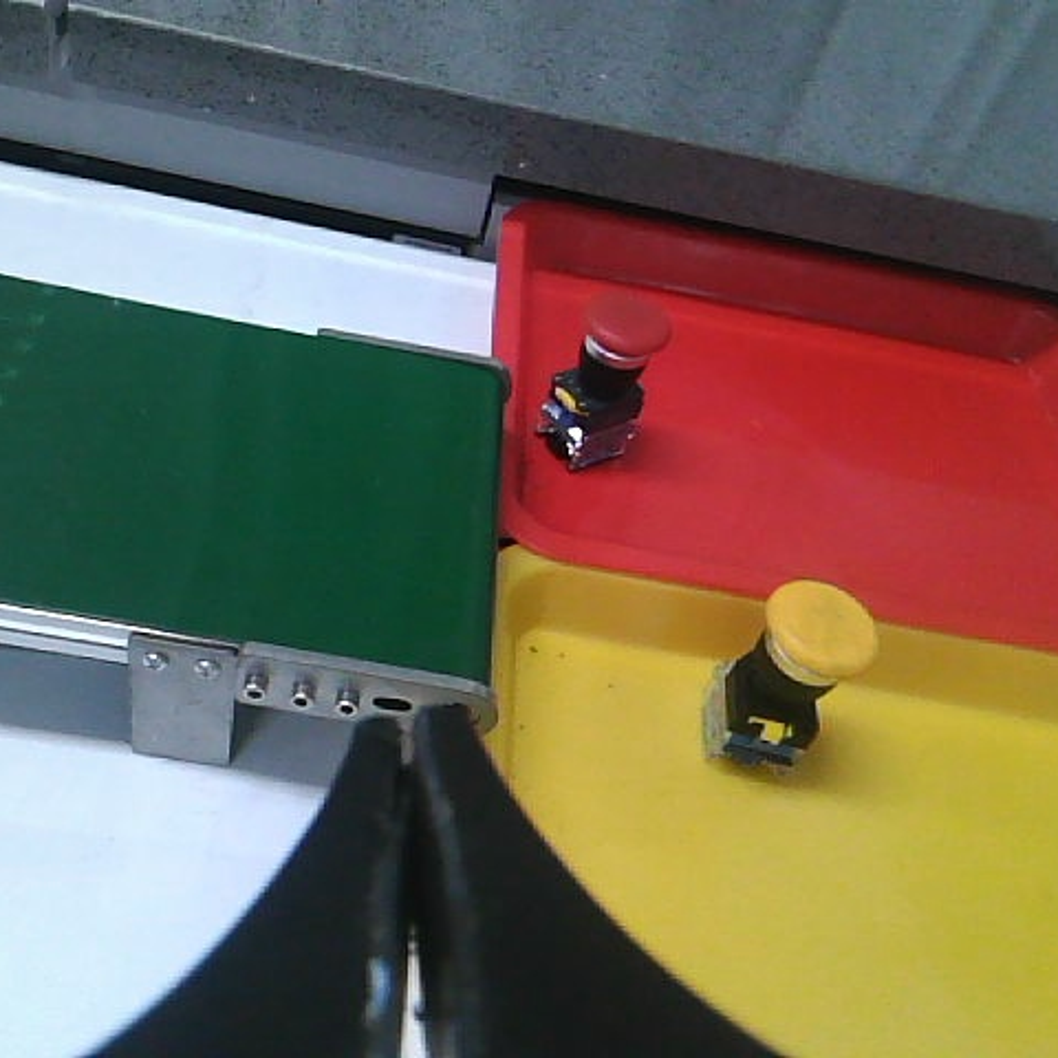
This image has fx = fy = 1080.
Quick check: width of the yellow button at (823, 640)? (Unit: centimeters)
3.5
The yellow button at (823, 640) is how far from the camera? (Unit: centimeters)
35.5
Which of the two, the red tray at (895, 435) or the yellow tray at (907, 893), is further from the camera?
red tray
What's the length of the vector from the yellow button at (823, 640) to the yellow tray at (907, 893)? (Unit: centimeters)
10.4
